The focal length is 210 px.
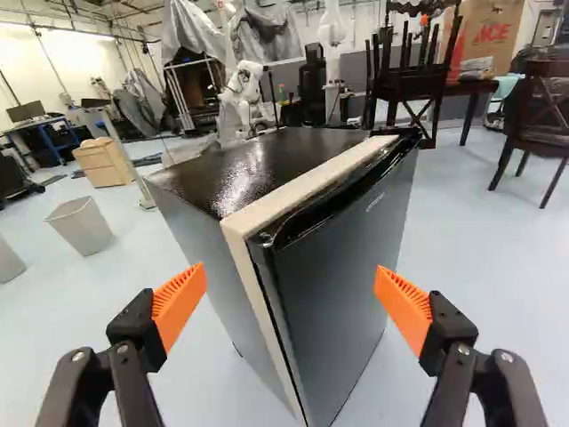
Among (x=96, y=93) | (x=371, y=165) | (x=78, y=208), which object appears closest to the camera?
(x=371, y=165)

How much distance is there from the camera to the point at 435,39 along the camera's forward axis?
1.725 meters

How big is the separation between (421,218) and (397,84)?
107.8cm

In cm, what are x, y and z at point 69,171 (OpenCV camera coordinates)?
(-466.0, -108.3, 423.1)

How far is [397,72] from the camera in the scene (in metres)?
1.627

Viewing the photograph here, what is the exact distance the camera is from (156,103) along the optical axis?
635.5cm

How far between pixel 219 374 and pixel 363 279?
746 millimetres

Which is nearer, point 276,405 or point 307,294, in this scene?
point 307,294

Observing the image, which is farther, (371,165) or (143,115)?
(143,115)

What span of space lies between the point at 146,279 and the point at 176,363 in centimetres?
66.7

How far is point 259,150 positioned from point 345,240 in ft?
0.974

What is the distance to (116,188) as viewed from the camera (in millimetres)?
2903

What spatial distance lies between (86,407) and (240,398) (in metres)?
0.862

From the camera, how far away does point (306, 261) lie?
10.37 inches

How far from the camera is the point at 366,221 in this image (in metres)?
0.363

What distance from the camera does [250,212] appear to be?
25.6cm

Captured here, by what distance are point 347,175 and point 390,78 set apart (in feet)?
6.423

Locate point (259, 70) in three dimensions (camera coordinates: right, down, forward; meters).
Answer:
(-0.332, -1.436, 1.967)

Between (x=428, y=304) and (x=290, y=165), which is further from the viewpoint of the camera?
(x=290, y=165)

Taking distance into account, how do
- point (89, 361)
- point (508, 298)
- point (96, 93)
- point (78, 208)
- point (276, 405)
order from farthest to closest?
point (96, 93) → point (78, 208) → point (508, 298) → point (276, 405) → point (89, 361)

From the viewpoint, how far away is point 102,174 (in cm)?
280.9

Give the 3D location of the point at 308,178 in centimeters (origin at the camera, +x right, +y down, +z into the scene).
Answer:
(2.2, -6.7, 31.4)

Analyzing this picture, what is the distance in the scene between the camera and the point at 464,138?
8.320 feet
